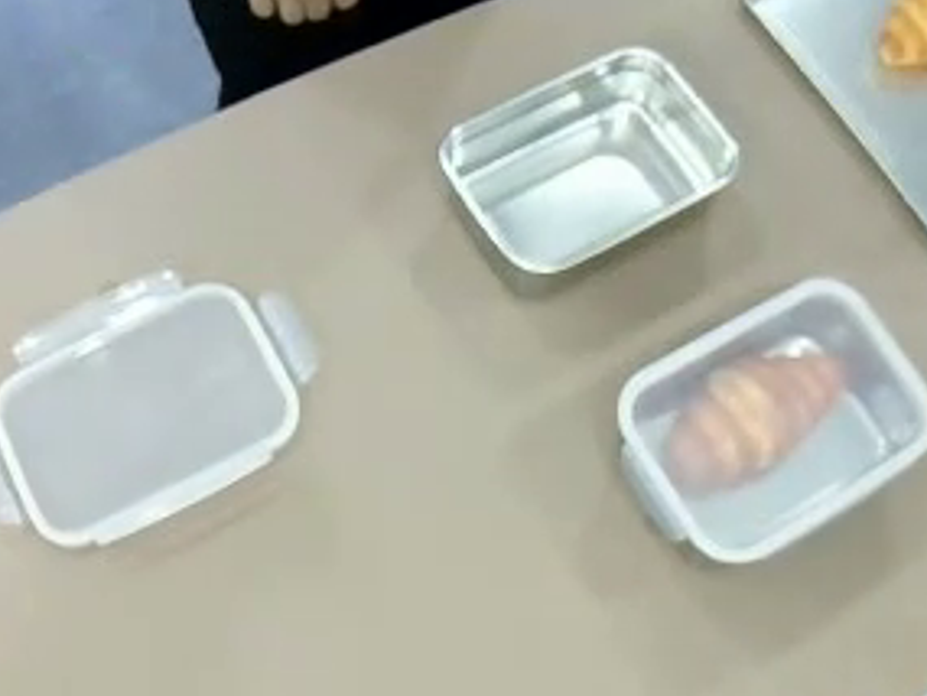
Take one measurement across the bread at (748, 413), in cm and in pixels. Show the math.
Actual span ≈ 7.1 cm
Endpoints: (710, 375), (788, 453)
Span in pixels = sqrt((788 - 710)^2 + (453 - 375)^2) = 110 px
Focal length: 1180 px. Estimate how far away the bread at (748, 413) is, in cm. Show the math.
Depth = focal length * actual span / span in pixels = 1180 * 7.1 / 110 = 76.2 cm
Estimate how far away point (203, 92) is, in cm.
189.0
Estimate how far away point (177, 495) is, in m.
0.72
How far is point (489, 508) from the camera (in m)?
0.73
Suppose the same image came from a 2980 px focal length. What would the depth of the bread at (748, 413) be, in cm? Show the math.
Depth = focal length * actual span / span in pixels = 2980 * 7.1 / 110 = 192.3 cm
